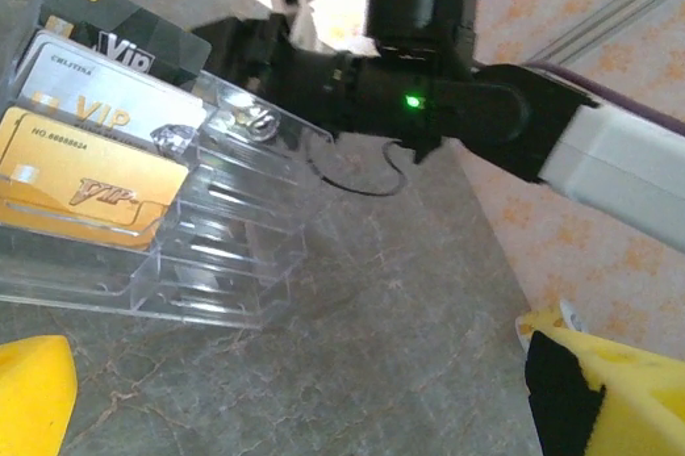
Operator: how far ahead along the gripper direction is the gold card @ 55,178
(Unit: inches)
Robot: 5.6 inches or so.
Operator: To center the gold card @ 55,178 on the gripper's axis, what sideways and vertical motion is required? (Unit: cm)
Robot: It's 11.5 centimeters left and 3.8 centimeters down.
